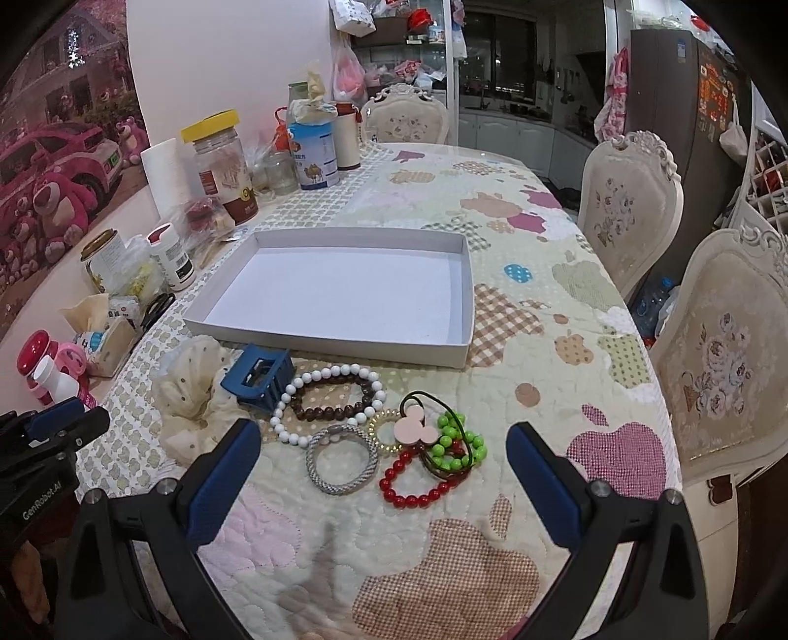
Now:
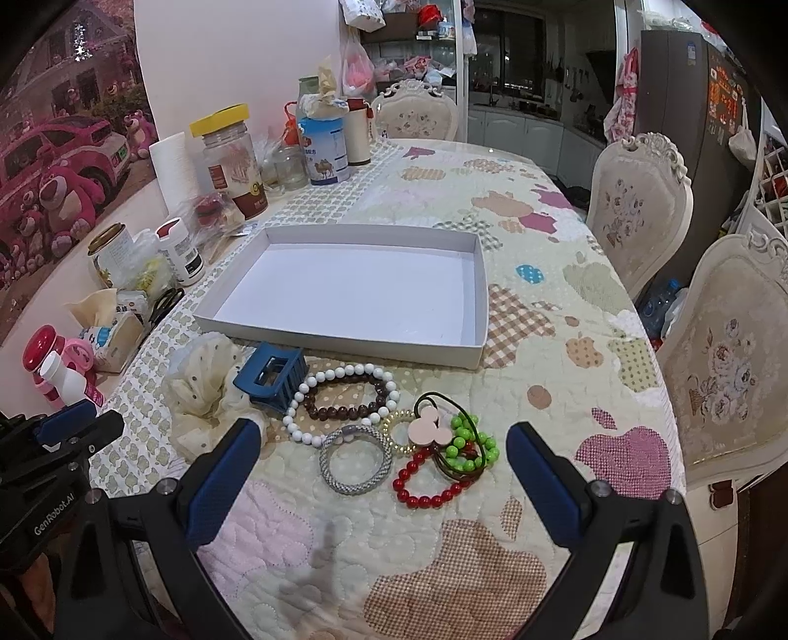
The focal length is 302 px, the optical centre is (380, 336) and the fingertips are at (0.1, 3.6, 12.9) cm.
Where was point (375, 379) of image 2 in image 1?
[362, 380]
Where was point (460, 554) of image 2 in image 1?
[449, 554]
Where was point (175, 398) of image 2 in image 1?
[165, 400]
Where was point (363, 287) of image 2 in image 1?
[350, 289]
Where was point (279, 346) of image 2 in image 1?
[266, 348]
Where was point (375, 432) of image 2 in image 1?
[361, 431]
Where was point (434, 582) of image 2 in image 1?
[423, 583]
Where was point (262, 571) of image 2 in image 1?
[250, 572]
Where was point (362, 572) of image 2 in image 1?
[349, 572]
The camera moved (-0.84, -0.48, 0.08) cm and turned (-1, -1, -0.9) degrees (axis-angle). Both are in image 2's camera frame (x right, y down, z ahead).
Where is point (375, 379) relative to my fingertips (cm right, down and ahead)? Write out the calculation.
Match in image 1: (362, 380)
Lens distortion: small
Corrected for the turn = (362, 380) rotated by (1, 1, 0.9) degrees = (367, 374)
Disparity in x = 367 - 375 = -8 px, too small to triangulate
Estimated depth ≈ 27.7 cm
Right of the camera = (x - centre x) * depth / focal length = (375 - 380) * 27.7 / 302 = -0.5 cm
Down from the camera = (y - centre y) * depth / focal length = (379 - 336) * 27.7 / 302 = 3.9 cm
Offset = (right, down, depth) - fingertips = (-0.5, 3.9, 27.7) - (0.1, 3.6, 12.9) = (-0.6, 0.3, 14.8) cm
Would closing now pinch that exact spot? no
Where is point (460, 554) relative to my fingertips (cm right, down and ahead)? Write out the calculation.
Match in image 1: (449, 554)
Lens distortion: too large to triangulate
Estimated depth ≈ 17.2 cm
Right of the camera ≈ 5.9 cm
Down from the camera ≈ 15.9 cm
Offset = (right, down, depth) - fingertips = (5.9, 15.9, 17.2) - (0.1, 3.6, 12.9) = (5.8, 12.3, 4.3) cm
Would closing now pinch that exact spot? no
